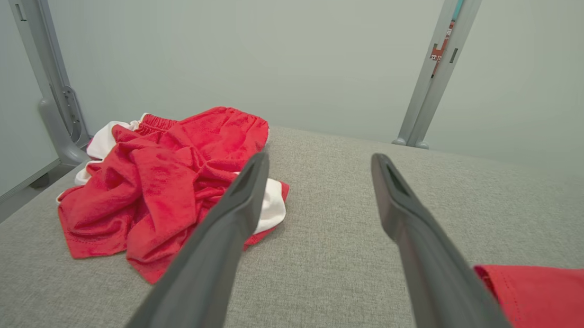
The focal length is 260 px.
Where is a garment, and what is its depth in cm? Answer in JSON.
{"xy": [162, 178], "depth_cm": 21.6}
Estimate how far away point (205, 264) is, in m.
0.063
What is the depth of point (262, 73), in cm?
67.3
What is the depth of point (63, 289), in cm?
17.2
